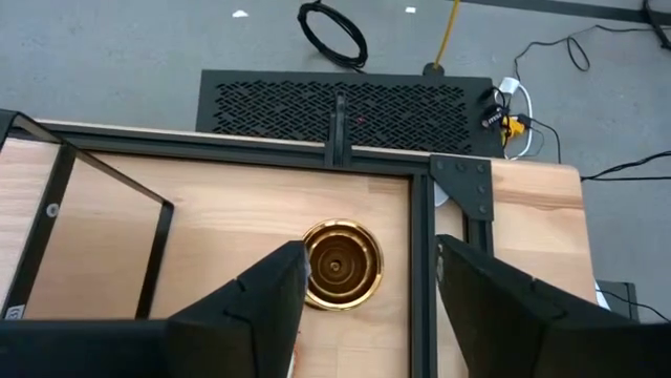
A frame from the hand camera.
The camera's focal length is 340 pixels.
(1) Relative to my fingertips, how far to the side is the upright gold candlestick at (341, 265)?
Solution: 8mm left
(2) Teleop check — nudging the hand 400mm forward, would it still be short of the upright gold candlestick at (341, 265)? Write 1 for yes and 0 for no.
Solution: 0
